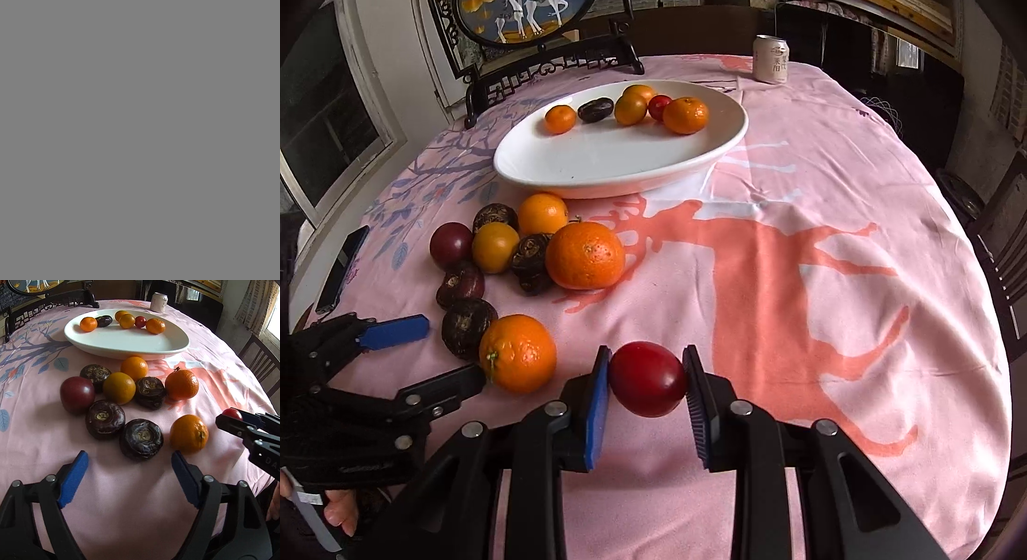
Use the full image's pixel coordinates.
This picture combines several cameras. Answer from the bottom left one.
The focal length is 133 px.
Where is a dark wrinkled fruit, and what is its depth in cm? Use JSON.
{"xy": [141, 439], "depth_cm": 11.5}
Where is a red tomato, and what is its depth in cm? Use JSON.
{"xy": [233, 412], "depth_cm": 12.5}
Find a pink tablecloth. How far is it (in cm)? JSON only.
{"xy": [22, 435], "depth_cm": 11.8}
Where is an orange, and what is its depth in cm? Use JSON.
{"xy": [189, 433], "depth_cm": 11.0}
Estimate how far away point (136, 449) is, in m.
0.109
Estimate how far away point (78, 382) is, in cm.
12.3
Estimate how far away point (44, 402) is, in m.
0.145
